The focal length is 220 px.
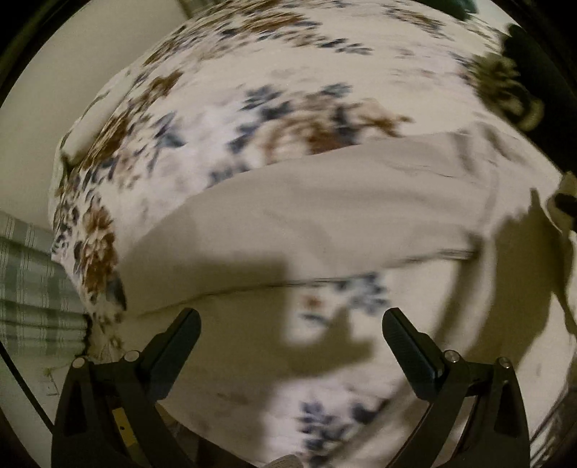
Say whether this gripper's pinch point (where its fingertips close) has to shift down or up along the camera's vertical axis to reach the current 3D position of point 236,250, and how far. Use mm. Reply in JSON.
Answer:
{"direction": "up", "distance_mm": 30}

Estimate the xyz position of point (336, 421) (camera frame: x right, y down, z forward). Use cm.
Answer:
(3.9, 14.8, 13.7)

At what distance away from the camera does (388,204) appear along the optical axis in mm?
149

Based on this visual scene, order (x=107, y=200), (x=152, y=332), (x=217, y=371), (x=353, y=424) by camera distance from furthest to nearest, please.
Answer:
(x=107, y=200) → (x=152, y=332) → (x=217, y=371) → (x=353, y=424)

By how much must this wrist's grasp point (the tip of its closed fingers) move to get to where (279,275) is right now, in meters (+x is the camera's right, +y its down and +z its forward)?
(-0.007, -0.012, 0.025)

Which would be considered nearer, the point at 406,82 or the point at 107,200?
the point at 406,82

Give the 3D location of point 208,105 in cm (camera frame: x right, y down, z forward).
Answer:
(-9.9, -16.8, 21.8)

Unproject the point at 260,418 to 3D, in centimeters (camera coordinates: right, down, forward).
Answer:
(-2.7, 15.8, 15.3)

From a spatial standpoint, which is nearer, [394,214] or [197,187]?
[394,214]

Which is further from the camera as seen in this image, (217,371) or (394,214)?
(217,371)

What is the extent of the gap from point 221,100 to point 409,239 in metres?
0.248

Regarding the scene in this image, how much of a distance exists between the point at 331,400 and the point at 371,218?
0.143m

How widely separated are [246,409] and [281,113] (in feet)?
0.927

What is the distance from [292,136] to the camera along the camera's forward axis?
18.0cm

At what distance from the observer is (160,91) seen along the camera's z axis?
10.41 inches

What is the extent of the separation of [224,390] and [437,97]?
37.3 cm

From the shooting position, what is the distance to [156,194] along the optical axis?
20.1cm

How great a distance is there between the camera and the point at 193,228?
0.176 m

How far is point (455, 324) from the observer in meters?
0.118

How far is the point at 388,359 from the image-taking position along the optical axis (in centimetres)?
13.0

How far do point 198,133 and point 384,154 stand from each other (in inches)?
7.52

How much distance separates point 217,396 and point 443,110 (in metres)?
0.366

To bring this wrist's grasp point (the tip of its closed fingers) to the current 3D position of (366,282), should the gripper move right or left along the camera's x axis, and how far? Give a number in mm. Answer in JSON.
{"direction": "right", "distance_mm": 53}

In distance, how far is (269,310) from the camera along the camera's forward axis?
159mm

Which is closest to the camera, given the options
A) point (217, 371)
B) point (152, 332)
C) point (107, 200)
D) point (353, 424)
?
point (353, 424)

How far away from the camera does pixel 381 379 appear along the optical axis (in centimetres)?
12.9

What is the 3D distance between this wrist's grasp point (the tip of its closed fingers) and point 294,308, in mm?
26
